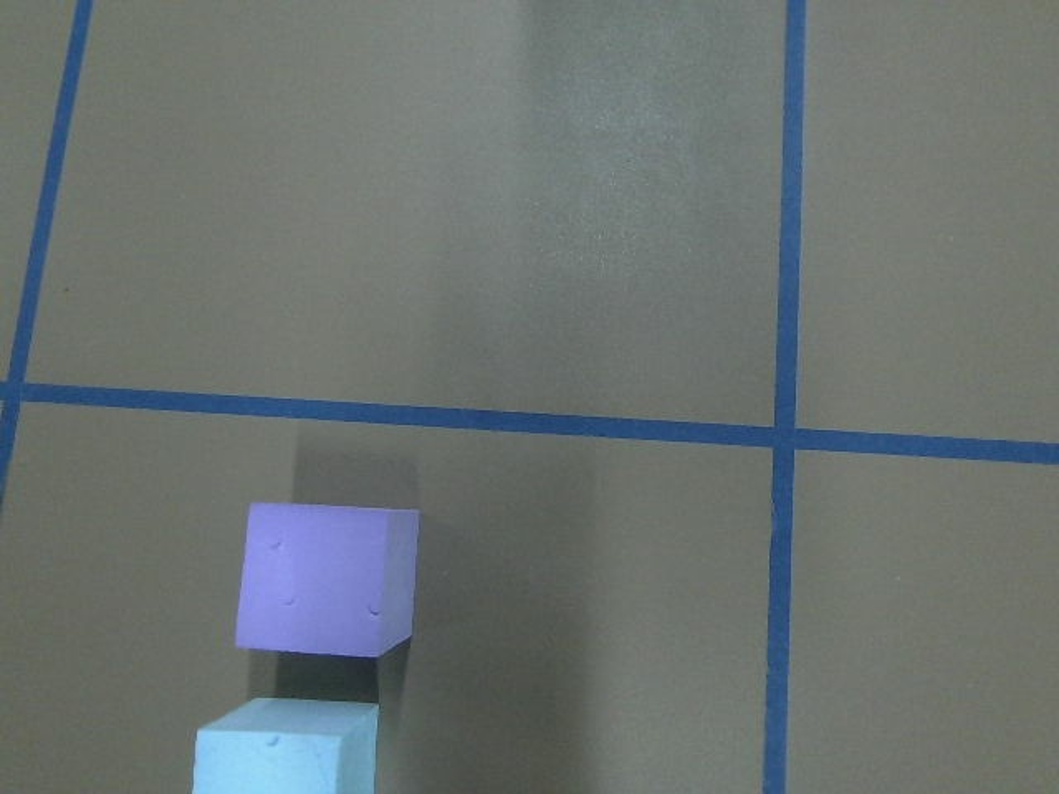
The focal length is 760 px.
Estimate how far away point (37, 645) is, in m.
0.38
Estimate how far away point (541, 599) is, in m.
0.36
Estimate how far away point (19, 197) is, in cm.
42.2
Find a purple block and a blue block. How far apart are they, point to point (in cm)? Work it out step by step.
Purple block: at (328, 571), depth ≈ 31.7 cm
Blue block: at (273, 745), depth ≈ 30.7 cm
Offset across the image ≈ 7.0 cm
Depth offset = 31.7 - 30.7 = 1.0 cm
Distance = sqrt(offset across the image^2 + depth offset^2) = sqrt(7.0^2 + 1.0^2) = 7.1 cm
